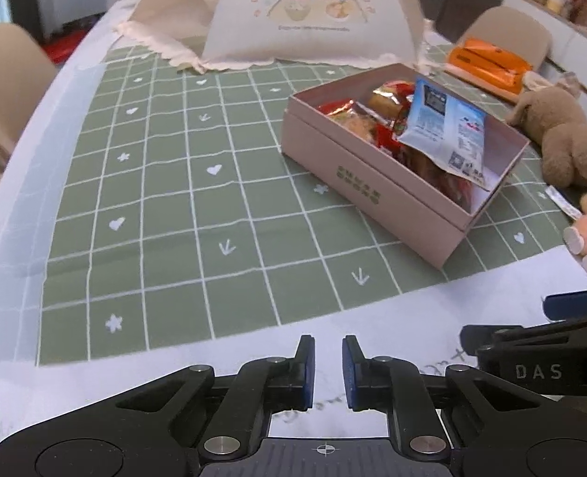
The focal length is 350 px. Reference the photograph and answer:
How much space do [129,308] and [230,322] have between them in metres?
0.080

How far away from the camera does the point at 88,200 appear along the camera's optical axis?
1.000 feet

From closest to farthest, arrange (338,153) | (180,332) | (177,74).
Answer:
(180,332) < (338,153) < (177,74)

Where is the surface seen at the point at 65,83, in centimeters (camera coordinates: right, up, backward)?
(-40.4, 27.5, -47.0)

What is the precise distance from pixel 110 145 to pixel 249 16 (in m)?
0.299

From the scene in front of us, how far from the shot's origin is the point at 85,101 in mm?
425

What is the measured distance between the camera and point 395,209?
28.3 centimetres

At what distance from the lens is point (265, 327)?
0.242 metres

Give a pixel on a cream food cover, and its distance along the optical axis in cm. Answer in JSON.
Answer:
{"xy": [309, 7], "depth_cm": 48.3}

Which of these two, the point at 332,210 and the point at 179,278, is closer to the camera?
the point at 179,278

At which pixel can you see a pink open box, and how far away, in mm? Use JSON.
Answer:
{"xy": [370, 189], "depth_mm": 294}

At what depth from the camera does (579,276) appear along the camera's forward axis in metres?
0.291

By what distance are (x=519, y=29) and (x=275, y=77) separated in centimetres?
122.5

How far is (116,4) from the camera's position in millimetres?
838

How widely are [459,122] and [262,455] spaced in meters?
0.344

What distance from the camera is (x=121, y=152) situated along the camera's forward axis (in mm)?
352

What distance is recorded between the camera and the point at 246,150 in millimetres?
361

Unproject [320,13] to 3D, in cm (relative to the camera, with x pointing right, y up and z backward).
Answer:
(3.6, 37.2, -49.0)

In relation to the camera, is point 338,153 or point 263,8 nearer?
point 338,153
